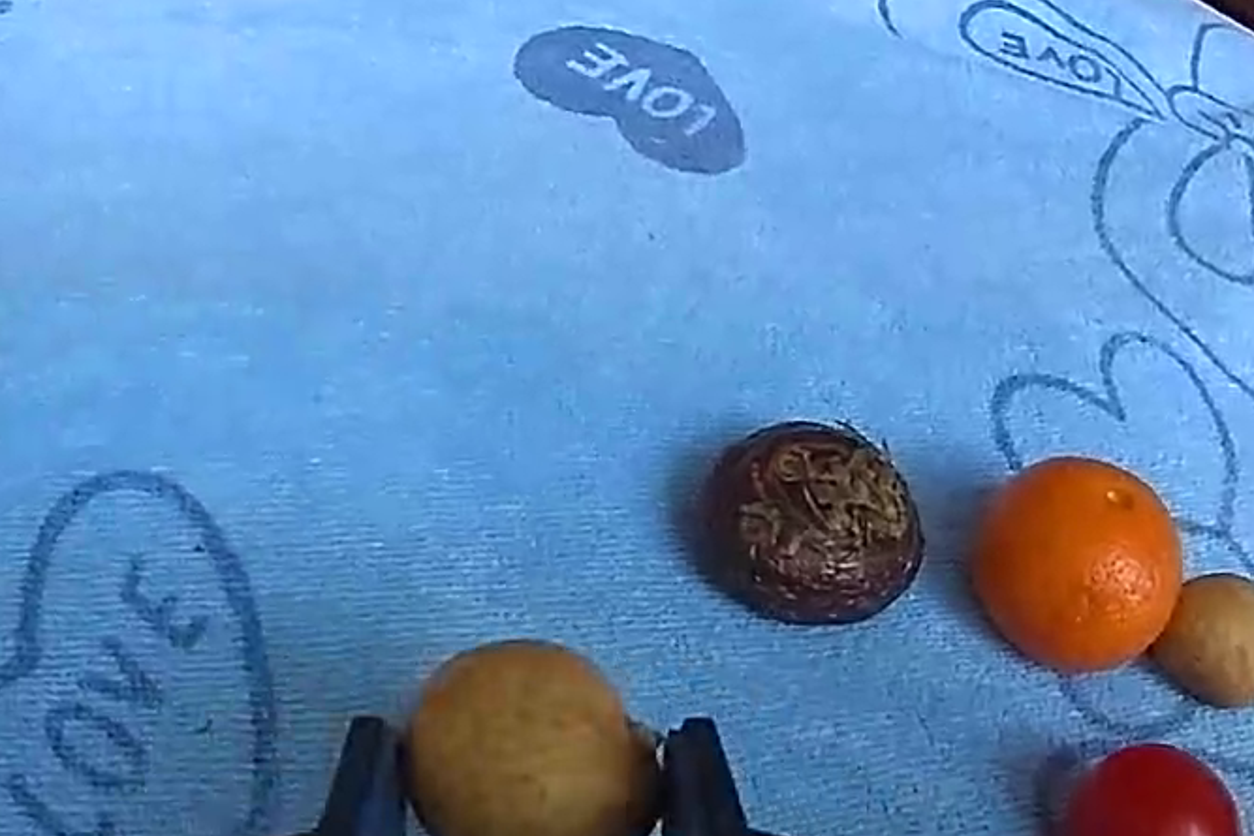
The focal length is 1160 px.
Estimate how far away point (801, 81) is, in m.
0.344
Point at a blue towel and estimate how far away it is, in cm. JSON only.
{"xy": [346, 288], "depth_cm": 23.8}
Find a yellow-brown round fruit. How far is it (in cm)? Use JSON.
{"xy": [531, 765], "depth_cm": 11.0}
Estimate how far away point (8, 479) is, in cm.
18.8
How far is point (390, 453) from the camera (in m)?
0.207
